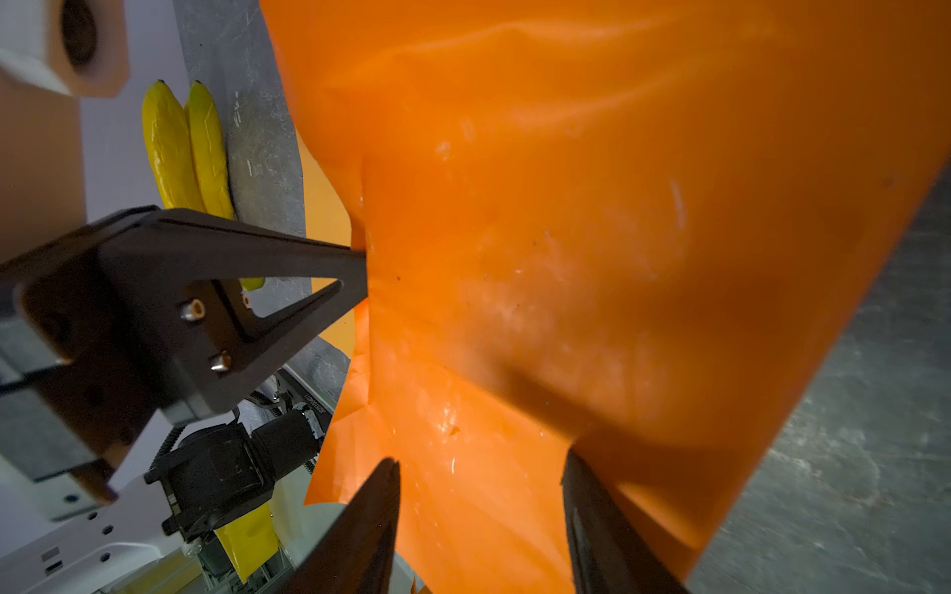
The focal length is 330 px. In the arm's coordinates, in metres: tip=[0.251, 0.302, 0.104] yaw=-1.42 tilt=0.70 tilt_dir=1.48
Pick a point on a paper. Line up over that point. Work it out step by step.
Paper: pixel (566, 206)
Where the gripper would land: (597, 347)
Gap right in the picture ≈ 0.011 m, ignoring height (the point only appears left of the landing spot because of the viewpoint)
Gap up in the picture ≈ 0.069 m
Picture right, in the arm's axes = (cos(yaw), sin(yaw)) = (cos(-1.42), sin(-1.42)) = (0.150, -0.989)
Picture up, in the arm's axes = (-sin(yaw), cos(yaw)) = (0.989, 0.150)
Move = gap right · picture right + gap up · picture up = 0.011 · (0.150, -0.989) + 0.069 · (0.989, 0.150) = (0.070, -0.001) m
Target = tip + move = (0.251, 0.302) + (0.070, -0.001) = (0.321, 0.301) m
Length of the move = √(0.070² + (-0.001)²) = 0.070 m
Lined up before moving (within 0.02 m)? 0.070 ≥ 0.02, so no
